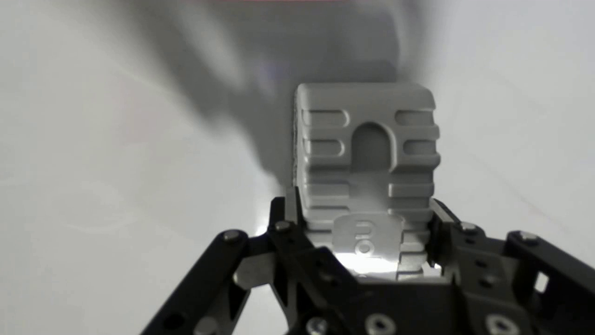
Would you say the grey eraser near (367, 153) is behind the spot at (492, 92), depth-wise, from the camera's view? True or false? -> False.
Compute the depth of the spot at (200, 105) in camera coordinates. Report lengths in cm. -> 16.6
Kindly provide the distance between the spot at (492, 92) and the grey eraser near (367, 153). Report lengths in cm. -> 9.5
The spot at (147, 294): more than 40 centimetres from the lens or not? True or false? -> False.
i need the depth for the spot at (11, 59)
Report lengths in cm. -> 15.0
